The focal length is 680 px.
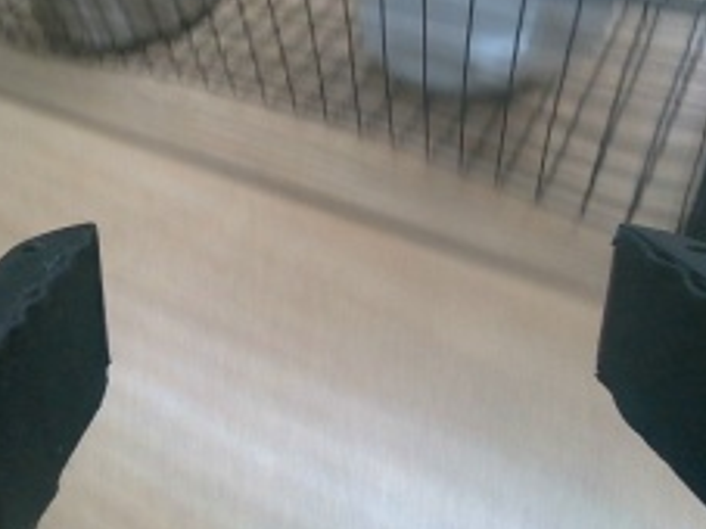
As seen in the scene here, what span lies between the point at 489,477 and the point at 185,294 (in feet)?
0.332

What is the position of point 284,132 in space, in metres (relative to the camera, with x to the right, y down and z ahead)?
(-0.026, -0.049, 0.246)

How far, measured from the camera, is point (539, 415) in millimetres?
175

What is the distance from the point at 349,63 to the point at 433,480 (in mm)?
167

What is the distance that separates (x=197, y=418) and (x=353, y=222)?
0.078 metres

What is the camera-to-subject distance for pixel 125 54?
0.938 feet

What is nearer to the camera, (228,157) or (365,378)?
(365,378)

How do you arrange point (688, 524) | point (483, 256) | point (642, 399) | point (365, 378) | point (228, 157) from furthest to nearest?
point (228, 157) → point (483, 256) → point (365, 378) → point (688, 524) → point (642, 399)

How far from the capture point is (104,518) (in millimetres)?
166

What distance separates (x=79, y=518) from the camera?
0.166 metres

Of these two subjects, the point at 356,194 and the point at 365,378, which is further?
the point at 356,194

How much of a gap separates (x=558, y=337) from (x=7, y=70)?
0.256 m

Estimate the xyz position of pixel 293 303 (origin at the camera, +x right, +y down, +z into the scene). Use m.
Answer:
(-0.018, 0.011, 0.201)

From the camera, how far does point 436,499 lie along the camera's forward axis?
165 millimetres

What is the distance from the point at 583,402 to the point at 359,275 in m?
0.070

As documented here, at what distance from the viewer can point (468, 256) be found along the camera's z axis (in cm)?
20.6

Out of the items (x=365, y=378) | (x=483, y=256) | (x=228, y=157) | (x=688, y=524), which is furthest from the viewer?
(x=228, y=157)

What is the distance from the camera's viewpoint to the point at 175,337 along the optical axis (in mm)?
196

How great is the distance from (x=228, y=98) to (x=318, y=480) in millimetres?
155

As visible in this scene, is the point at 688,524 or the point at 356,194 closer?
the point at 688,524

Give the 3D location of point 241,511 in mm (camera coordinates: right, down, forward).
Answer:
(-27, 60, 165)

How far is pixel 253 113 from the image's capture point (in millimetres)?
255

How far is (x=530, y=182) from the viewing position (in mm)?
222
